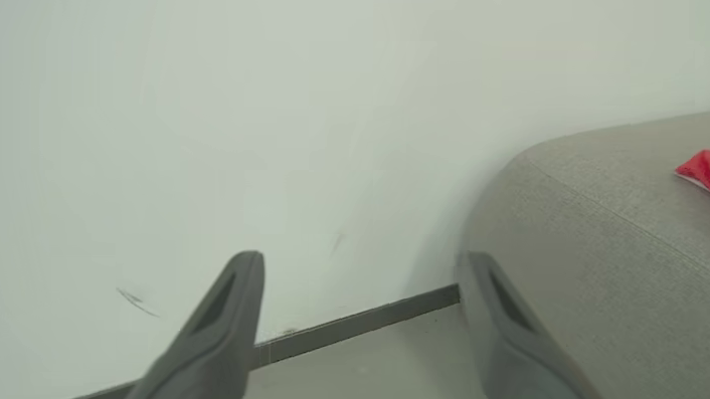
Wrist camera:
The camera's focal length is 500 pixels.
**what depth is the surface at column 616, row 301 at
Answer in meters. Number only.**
0.482

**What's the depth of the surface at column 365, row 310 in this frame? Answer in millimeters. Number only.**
745

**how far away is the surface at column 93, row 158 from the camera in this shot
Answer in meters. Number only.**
0.457

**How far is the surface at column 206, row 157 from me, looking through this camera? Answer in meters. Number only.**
0.505

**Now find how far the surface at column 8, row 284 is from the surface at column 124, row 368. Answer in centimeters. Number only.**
17.8

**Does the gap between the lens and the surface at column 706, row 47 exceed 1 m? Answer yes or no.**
no

